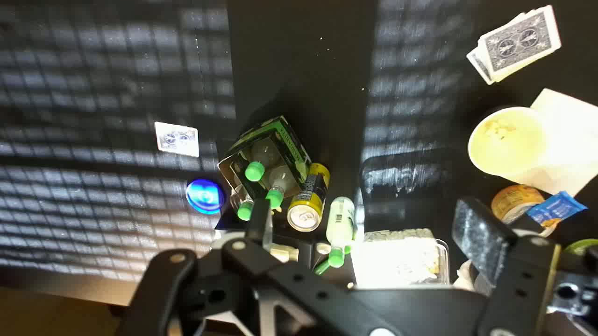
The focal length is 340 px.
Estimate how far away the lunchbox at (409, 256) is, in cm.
68.4
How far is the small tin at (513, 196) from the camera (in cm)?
63.5
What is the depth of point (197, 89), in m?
0.63
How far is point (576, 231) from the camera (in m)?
0.64
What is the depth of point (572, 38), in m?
0.49
